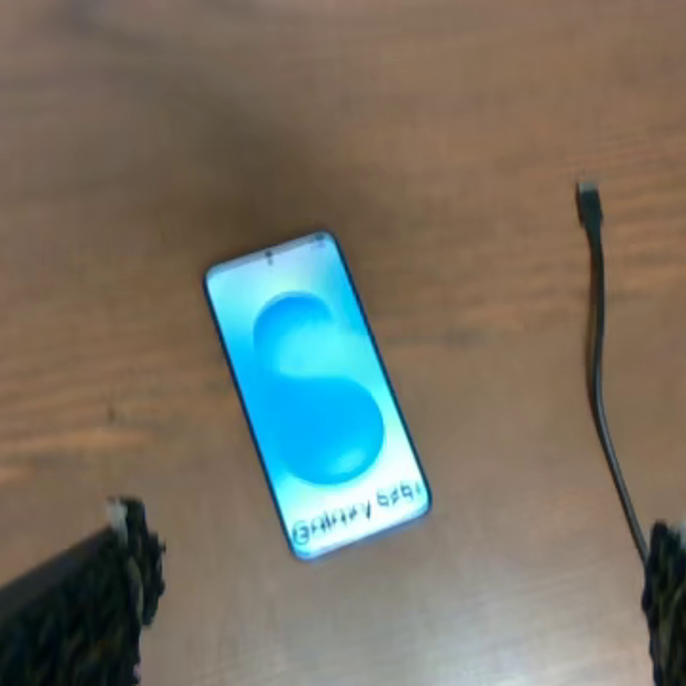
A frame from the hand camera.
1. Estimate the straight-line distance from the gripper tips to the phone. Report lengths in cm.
about 22.6 cm
